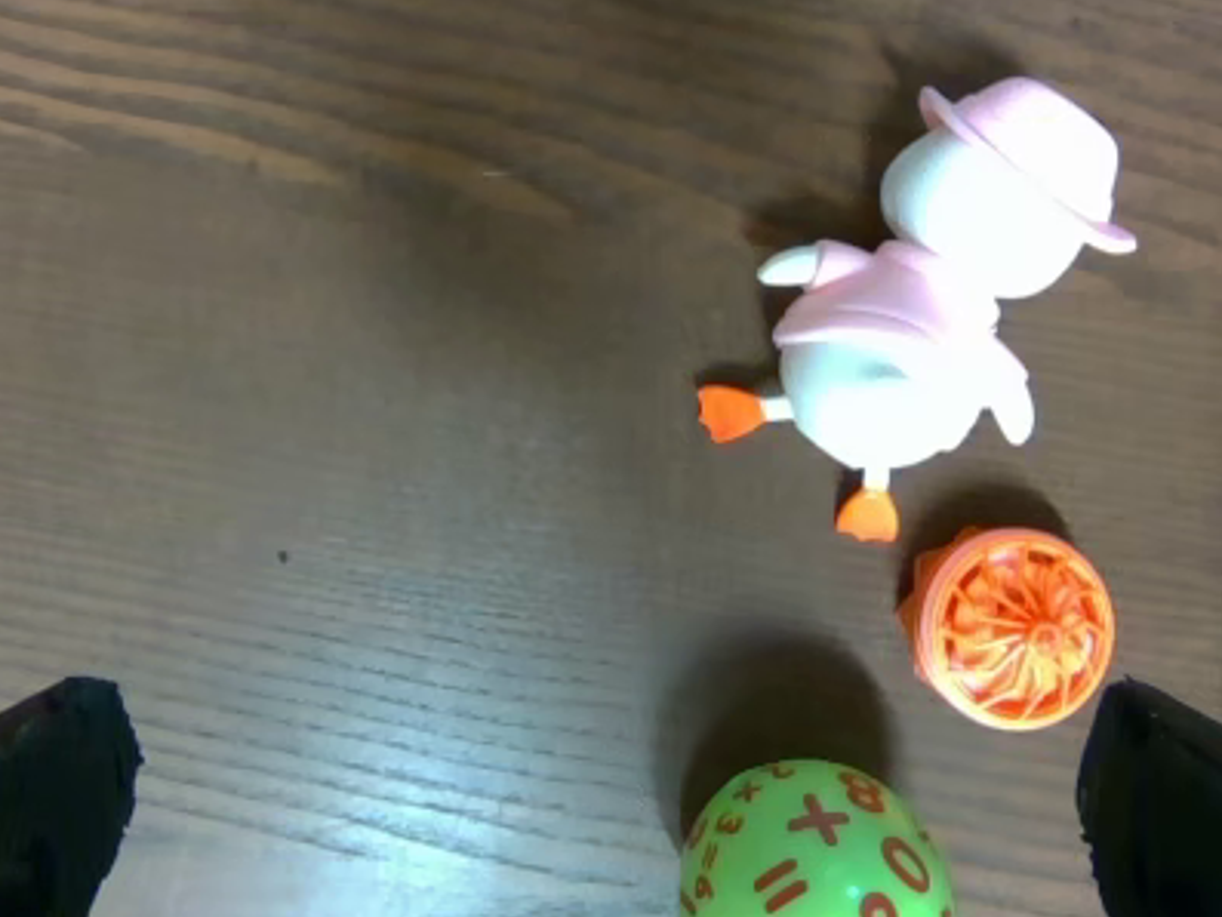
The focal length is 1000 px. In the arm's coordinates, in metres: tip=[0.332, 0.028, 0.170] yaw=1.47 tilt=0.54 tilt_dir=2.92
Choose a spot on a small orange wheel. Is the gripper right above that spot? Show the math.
Small orange wheel: pixel (1008, 613)
Spot straight below the gripper: (534, 557)
Offset right in the picture ≈ 0.122 m
Offset up in the picture ≈ -0.011 m
Picture right, in the arm's axes = (cos(yaw), sin(yaw)) = (cos(1.47), sin(1.47)) = (0.101, 0.995)
Picture up, in the arm's axes = (-sin(yaw), cos(yaw)) = (-0.995, 0.101)
Move = offset right · picture right + offset up · picture up = 0.122 · (0.101, 0.995) + (-0.011) · (-0.995, 0.101) = (0.023, 0.120) m
Target = tip + move = (0.332, 0.028) + (0.023, 0.120) = (0.355, 0.148) m
Length of the move = √(0.023² + 0.120²) = 0.122 m
Lined up (within 0.02 m)? 0.122 ≥ 0.02, so no
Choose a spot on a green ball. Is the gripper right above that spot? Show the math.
Green ball: pixel (811, 853)
Spot straight below the gripper: (534, 557)
Offset right in the picture ≈ 0.061 m
Offset up in the picture ≈ -0.059 m
Picture right, in the arm's axes = (cos(yaw), sin(yaw)) = (cos(1.47), sin(1.47)) = (0.101, 0.995)
Picture up, in the arm's axes = (-sin(yaw), cos(yaw)) = (-0.995, 0.101)
Move = offset right · picture right + offset up · picture up = 0.061 · (0.101, 0.995) + (-0.059) · (-0.995, 0.101) = (0.065, 0.055) m
Target = tip + move = (0.332, 0.028) + (0.065, 0.055) = (0.397, 0.083) m
Length of the move = √(0.065² + 0.055²) = 0.085 m
Lined up (within 0.02 m)? 0.085 ≥ 0.02, so no
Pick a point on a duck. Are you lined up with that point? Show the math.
Duck: pixel (900, 364)
Spot straight below the gripper: (534, 557)
Offset right in the picture ≈ 0.083 m
Offset up in the picture ≈ 0.051 m
Picture right, in the arm's axes = (cos(yaw), sin(yaw)) = (cos(1.47), sin(1.47)) = (0.101, 0.995)
Picture up, in the arm's axes = (-sin(yaw), cos(yaw)) = (-0.995, 0.101)
Move = offset right · picture right + offset up · picture up = 0.083 · (0.101, 0.995) + 0.051 · (-0.995, 0.101) = (-0.042, 0.088) m
Target = tip + move = (0.332, 0.028) + (-0.042, 0.088) = (0.290, 0.116) m
Length of the move = √((-0.042)² + 0.088²) = 0.098 m
Lined up (within 0.02 m)? 0.098 ≥ 0.02, so no
